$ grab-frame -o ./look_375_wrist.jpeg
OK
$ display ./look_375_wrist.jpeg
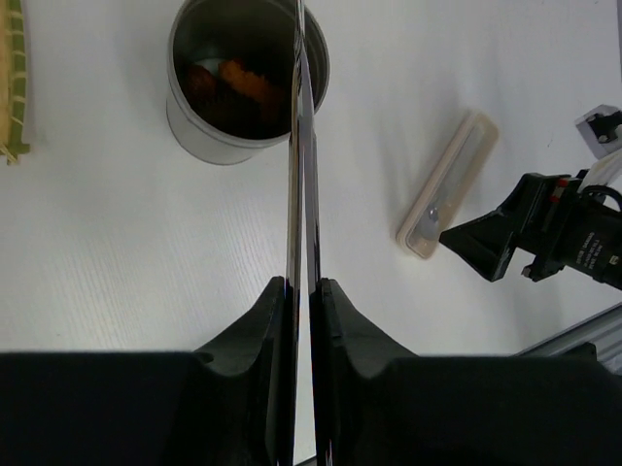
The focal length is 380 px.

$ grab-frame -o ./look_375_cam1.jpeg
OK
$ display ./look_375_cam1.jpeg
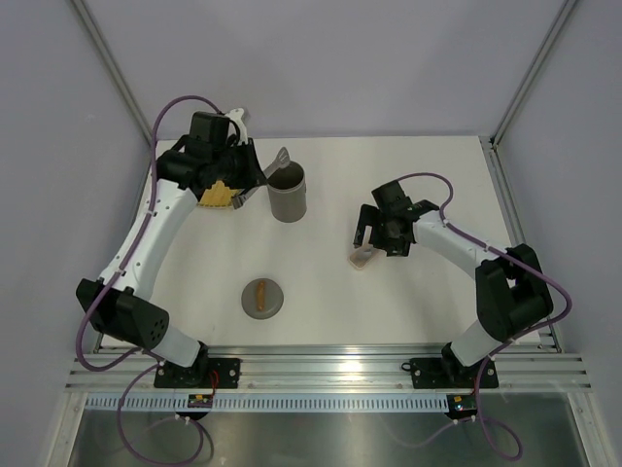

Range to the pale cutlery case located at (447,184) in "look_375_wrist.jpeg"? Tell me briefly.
47 cm, roughly.
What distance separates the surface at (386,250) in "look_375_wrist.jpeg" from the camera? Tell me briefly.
Looks like 46 cm.
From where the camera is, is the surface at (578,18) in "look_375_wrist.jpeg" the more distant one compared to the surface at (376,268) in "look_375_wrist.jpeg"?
Yes
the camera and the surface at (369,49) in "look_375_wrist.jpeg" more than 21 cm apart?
Yes
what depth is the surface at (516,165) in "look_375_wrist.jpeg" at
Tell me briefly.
That's 53 cm.
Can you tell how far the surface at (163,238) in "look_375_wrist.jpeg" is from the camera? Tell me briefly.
Looks like 37 cm.
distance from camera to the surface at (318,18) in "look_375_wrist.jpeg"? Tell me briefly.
Its depth is about 41 cm.
